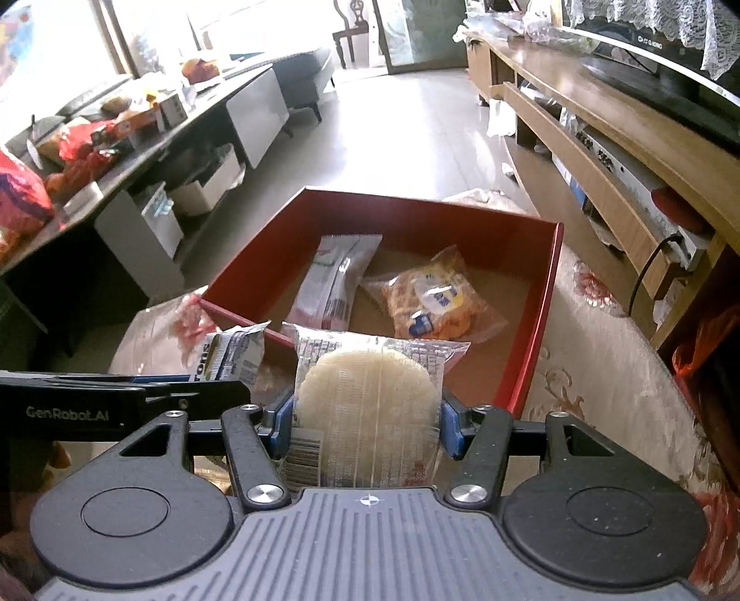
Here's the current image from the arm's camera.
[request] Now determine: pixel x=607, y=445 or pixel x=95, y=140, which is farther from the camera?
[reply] pixel x=95, y=140
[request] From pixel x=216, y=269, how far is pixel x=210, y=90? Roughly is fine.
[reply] 904 mm
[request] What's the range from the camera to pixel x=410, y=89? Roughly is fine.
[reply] 1720 mm
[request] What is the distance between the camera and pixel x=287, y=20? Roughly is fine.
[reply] 2430 mm
